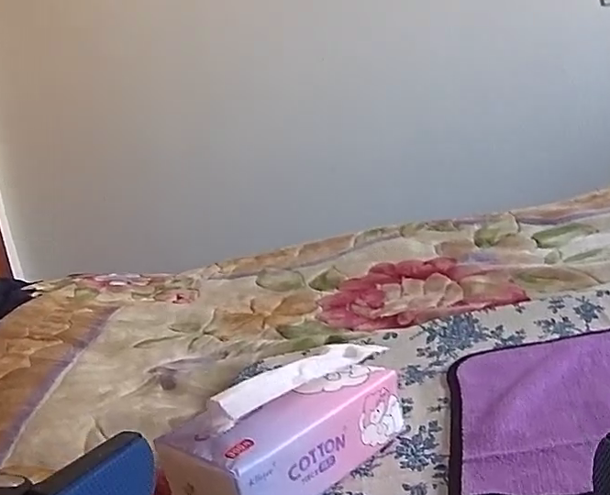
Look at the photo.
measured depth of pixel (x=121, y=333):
809 millimetres
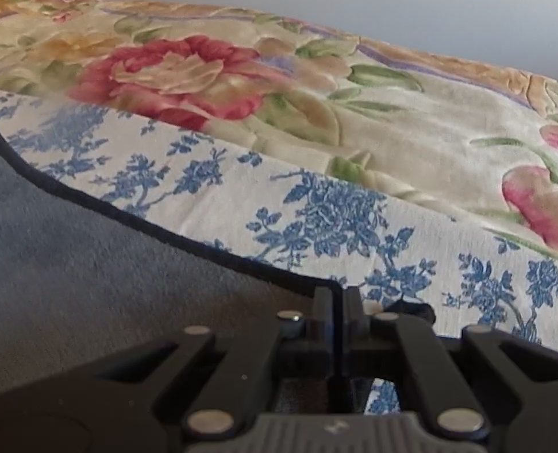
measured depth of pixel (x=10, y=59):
452 millimetres
